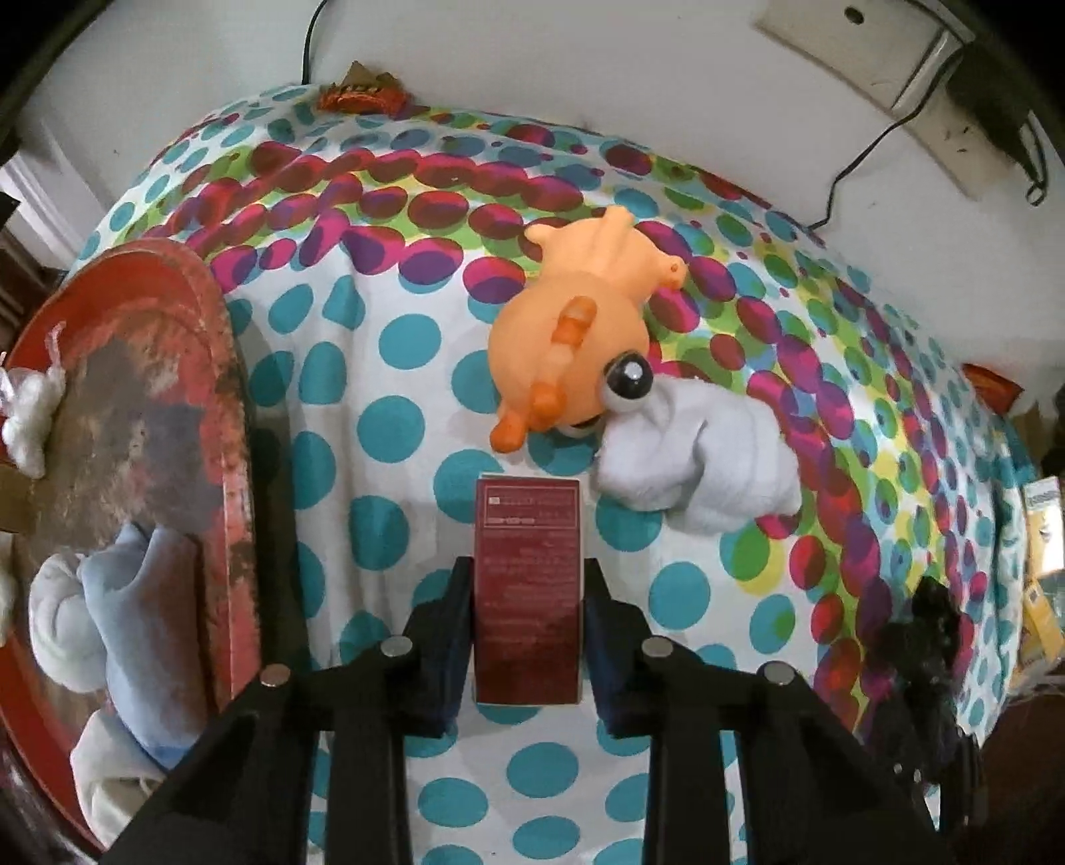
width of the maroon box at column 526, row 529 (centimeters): 2.9
